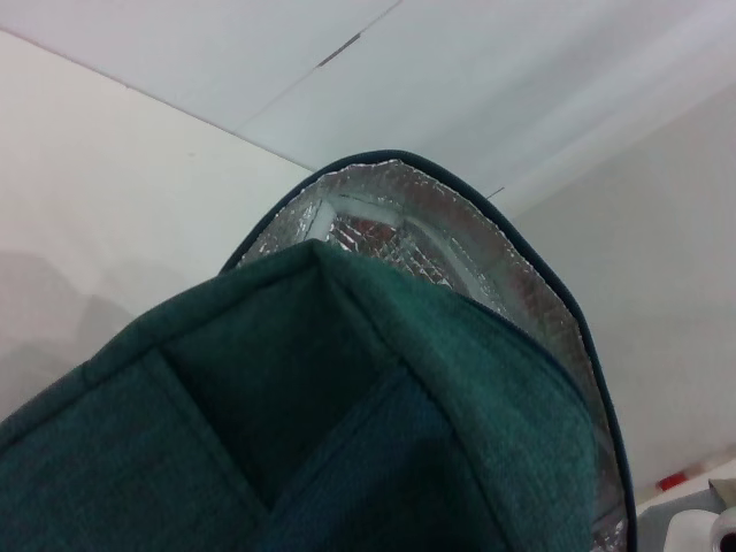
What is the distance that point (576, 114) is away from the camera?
1095 millimetres

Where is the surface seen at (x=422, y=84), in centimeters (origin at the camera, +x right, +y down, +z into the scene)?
(6.5, -20.3, 72.9)

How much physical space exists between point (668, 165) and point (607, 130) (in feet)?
0.908

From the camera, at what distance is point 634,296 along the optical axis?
150.8cm

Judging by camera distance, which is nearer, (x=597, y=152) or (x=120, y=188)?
(x=120, y=188)

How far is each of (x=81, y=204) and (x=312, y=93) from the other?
30.8 cm

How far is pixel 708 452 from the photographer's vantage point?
150.3cm

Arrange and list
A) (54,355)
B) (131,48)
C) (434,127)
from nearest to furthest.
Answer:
(54,355) → (131,48) → (434,127)

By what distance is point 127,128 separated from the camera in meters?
0.470

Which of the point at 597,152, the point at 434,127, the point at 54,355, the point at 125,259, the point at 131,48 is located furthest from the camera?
the point at 597,152

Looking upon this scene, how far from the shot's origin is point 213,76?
0.540 meters

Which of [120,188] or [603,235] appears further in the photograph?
[603,235]

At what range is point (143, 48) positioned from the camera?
1.557ft

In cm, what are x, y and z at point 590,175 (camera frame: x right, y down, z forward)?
(49.3, -22.3, 151.0)

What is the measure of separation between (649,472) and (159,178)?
1395 mm

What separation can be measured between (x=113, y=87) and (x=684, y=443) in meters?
1.426

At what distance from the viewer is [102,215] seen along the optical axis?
0.385 m

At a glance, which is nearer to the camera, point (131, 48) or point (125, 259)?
point (125, 259)

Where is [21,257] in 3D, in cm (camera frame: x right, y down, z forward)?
(-14.8, -1.0, 31.0)

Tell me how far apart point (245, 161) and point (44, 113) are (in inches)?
10.10

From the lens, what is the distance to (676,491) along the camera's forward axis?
145.2cm

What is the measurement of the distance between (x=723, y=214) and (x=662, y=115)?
0.250 metres

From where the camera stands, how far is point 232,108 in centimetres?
59.5
